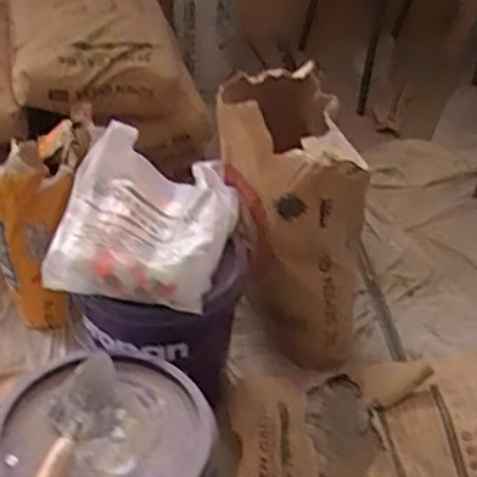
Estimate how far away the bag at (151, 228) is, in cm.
119.5
